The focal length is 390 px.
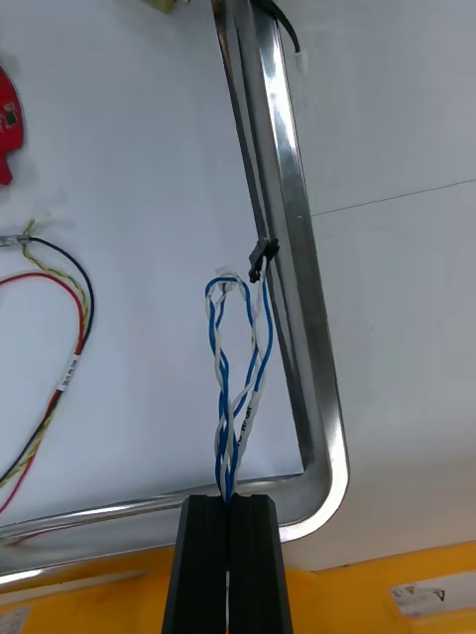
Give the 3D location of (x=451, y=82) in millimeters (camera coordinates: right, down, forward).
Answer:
(118, -125, 206)

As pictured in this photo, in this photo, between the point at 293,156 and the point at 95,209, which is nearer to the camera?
the point at 293,156

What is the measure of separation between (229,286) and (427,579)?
206 mm

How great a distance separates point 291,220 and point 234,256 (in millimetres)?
42

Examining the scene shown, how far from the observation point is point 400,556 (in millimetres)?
250

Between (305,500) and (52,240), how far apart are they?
20.2 cm

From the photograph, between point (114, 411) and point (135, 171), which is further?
point (114, 411)

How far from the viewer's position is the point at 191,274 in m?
0.22

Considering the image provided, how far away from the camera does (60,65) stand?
200mm

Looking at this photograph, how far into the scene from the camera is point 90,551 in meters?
0.22

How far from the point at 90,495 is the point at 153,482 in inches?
1.56

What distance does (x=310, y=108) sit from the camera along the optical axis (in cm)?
20.6

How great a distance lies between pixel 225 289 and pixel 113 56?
0.13 meters

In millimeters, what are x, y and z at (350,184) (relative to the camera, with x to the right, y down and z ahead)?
(66, -72, 213)

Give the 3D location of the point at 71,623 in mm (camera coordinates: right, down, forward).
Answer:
(-89, 174, 219)

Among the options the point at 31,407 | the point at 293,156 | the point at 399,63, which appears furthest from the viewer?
the point at 31,407

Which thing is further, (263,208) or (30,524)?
(30,524)

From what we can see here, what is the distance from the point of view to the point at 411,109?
0.680 ft

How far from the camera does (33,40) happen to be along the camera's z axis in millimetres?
197

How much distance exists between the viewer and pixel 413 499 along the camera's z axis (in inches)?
9.66

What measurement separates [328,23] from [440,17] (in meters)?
0.06

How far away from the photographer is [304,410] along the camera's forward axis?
0.23 meters

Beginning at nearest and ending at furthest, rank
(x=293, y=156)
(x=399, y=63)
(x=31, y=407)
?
(x=293, y=156)
(x=399, y=63)
(x=31, y=407)
